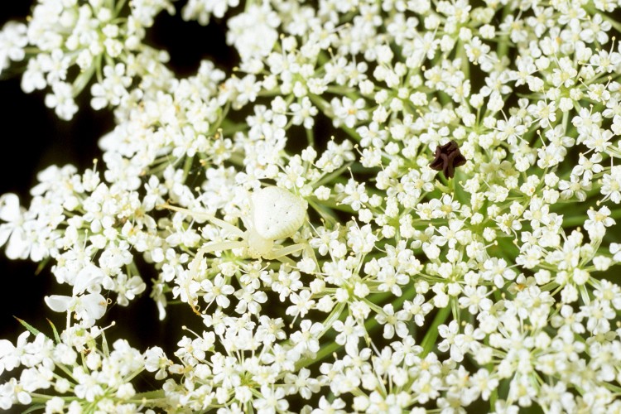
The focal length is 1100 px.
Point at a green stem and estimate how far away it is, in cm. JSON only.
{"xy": [434, 330], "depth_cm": 12.0}
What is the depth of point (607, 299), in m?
0.113
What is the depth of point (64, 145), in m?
0.140
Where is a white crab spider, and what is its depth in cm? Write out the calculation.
Position in the image: (258, 229)
Edge pixels: (190, 266), (306, 203)
Size in pixels = √((306 - 190)² + (266 - 203)²) = 132 px
Physical size ≈ 1.5 cm
Distance from the camera = focal length · physical size / size in pixels = 1100 · 1.5 / 132 = 12.5 cm
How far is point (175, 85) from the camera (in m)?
0.138
